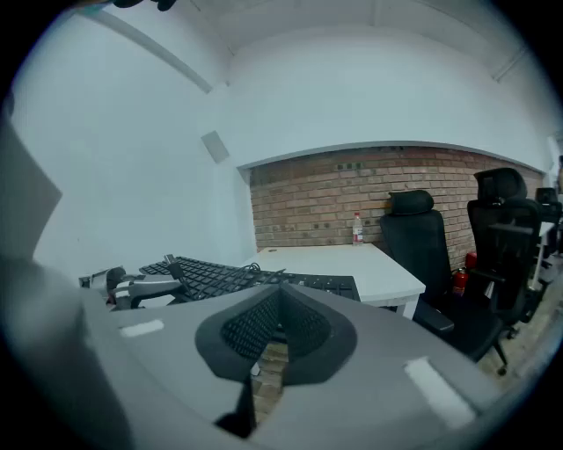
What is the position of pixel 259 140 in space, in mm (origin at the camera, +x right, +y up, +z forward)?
(-153, 576, 832)

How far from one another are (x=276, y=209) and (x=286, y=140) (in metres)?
0.472

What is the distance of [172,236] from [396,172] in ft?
4.740

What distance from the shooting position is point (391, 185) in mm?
702

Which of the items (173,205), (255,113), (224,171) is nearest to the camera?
(173,205)

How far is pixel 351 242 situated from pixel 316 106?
917mm

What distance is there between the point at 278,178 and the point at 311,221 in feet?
1.212

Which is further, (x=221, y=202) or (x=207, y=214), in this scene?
(x=221, y=202)

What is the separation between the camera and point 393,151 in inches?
26.48

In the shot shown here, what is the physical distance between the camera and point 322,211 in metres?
0.831

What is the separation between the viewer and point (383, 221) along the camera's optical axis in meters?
0.622

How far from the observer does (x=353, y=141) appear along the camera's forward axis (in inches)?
26.78

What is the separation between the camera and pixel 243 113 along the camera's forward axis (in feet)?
2.678

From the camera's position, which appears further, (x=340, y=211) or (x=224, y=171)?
(x=224, y=171)

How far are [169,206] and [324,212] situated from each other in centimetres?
95.2

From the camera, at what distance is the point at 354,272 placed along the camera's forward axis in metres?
0.490

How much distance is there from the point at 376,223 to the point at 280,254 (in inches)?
25.44

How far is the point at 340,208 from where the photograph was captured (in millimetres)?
799

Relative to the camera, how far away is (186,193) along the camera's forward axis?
29.21 inches

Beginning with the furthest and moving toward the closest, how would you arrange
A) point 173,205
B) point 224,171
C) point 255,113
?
point 224,171 → point 255,113 → point 173,205

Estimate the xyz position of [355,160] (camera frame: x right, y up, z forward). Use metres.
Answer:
(0.477, 0.405, 0.750)

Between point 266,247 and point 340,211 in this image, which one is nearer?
point 340,211

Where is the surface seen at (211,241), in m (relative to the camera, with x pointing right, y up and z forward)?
(-0.494, -0.130, 0.866)
